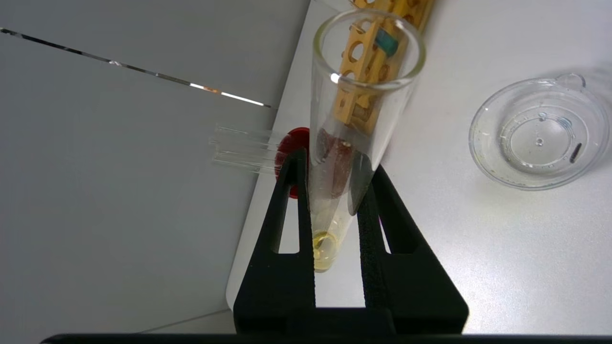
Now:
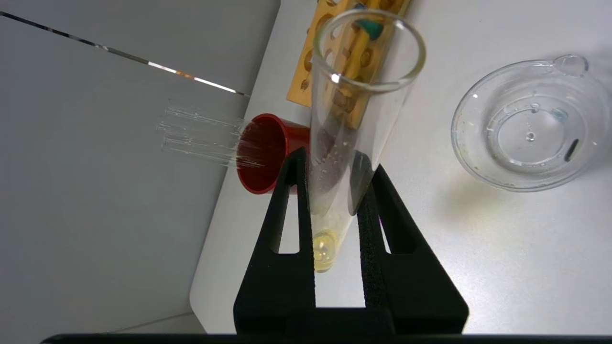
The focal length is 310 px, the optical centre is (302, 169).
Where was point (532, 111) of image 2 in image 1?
[540, 119]
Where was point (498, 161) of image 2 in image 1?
[512, 164]
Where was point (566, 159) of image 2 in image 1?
[571, 161]
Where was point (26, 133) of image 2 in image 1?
[91, 151]
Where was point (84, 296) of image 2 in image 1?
[134, 296]
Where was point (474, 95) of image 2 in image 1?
[486, 109]
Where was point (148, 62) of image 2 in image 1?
[189, 83]
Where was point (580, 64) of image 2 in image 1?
[579, 81]
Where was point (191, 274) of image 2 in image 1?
[225, 274]
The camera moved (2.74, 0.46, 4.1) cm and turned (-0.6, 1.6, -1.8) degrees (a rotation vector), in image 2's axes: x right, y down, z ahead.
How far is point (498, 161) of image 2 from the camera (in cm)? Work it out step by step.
Match in image 1: (512, 164)
Lens distortion: small
Without the rotation = (512, 164) rotated by (0.6, -1.6, 1.8) degrees = (500, 167)
Parallax in y = 167 - 161 = 6 px, too small to triangulate
Depth: about 24.5 cm
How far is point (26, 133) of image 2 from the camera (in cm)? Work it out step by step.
Match in image 1: (91, 151)
Lens distortion: small
Without the rotation = (91, 151) rotated by (0.6, -1.6, 1.8) degrees = (79, 140)
Parallax in x = 79 - 26 = 53 px
Pixels from centre = 79 - 302 = -223 px
Depth = (focal length * move right - pixels from centre * move ahead) / parallax = (310 * 2.74 - (-223) * 4.1) / 53 = (849.4 - (-914.3)) / 53 = 1763.7 / 53 = 33.3 cm
